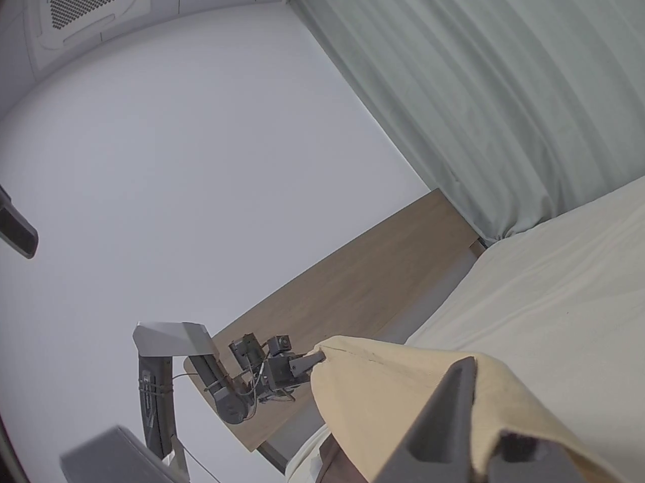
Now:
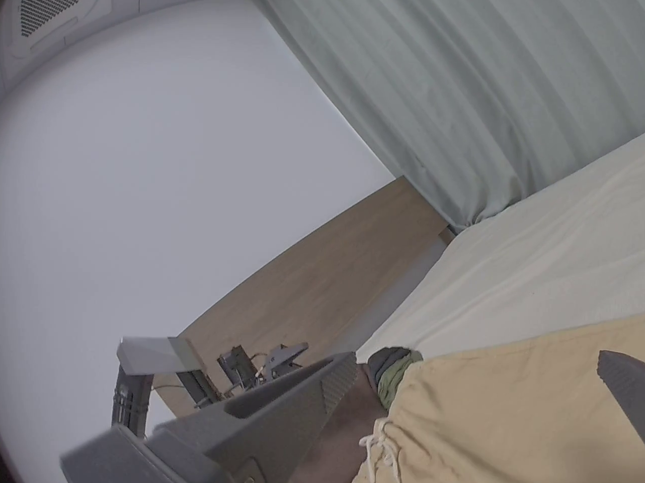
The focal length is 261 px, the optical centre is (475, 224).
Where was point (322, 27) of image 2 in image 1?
[364, 42]
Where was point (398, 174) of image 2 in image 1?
[434, 187]
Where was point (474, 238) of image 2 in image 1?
[505, 254]
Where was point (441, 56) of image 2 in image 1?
[481, 79]
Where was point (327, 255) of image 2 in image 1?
[366, 262]
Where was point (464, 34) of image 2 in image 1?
[504, 59]
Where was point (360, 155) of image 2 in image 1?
[398, 166]
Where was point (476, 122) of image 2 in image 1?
[512, 143]
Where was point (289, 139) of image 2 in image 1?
[331, 149]
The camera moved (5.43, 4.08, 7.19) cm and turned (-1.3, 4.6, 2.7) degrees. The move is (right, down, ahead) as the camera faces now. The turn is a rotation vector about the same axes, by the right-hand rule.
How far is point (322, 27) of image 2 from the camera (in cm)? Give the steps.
Match in image 1: (364, 42)
Lens distortion: too large to triangulate
Depth by eye ~ 112.9 cm
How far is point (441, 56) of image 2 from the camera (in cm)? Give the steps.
Match in image 1: (481, 79)
Lens distortion: too large to triangulate
Depth by eye ~ 100.4 cm
